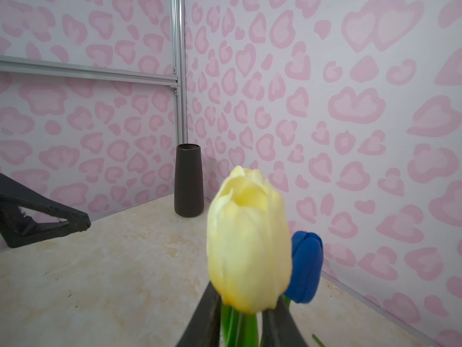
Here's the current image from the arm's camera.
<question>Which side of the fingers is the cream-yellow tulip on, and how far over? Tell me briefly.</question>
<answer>About 7 mm right, I think.</answer>
